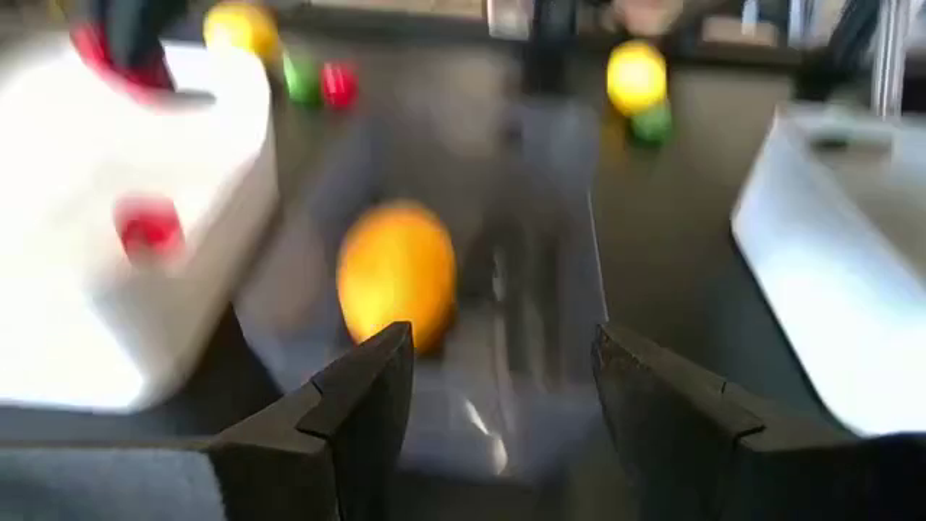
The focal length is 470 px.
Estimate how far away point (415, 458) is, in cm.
20.5
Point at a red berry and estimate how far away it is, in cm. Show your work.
Pixel: (339, 78)
Endpoints: (339, 64), (339, 109)
Size in the image = 109 - 64 = 45 px
Physical size ≈ 4.2 cm
Distance from the camera = focal length * physical size / size in the image = 470 * 4.2 / 45 = 43.9 cm
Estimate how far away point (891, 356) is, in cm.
19.8
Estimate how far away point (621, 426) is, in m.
0.091
